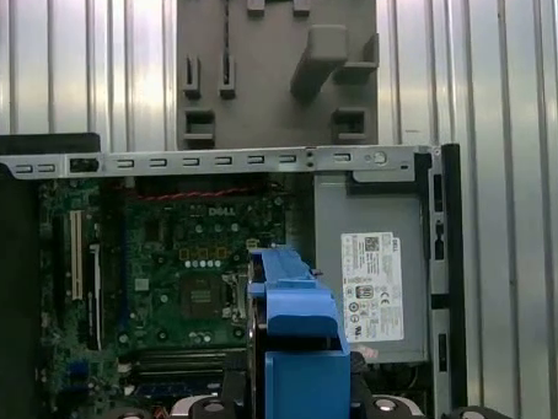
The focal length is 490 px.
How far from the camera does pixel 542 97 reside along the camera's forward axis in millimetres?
533

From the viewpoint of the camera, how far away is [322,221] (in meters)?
0.35

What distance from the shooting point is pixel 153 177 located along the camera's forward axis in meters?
0.34

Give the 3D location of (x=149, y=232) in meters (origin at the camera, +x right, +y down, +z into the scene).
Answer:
(-0.129, 0.023, 0.480)

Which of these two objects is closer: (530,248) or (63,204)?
(63,204)

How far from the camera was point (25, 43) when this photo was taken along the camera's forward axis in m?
0.49

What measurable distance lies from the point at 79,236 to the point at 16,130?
137mm

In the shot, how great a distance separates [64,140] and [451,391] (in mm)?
331

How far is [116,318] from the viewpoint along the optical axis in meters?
0.44

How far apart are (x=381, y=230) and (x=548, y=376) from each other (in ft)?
1.06

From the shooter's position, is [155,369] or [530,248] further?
[530,248]

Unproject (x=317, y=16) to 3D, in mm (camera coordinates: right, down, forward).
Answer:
(40, -202, 502)

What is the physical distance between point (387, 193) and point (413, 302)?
0.08 metres

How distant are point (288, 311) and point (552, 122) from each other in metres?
0.52

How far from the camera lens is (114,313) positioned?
0.44m

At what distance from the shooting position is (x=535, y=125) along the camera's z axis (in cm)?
53.0

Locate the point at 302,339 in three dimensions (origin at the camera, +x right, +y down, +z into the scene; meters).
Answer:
(0.006, 0.033, 0.126)

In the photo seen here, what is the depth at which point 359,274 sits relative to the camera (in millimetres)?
355

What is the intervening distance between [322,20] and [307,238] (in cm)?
24.8

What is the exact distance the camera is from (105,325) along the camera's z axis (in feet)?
1.35
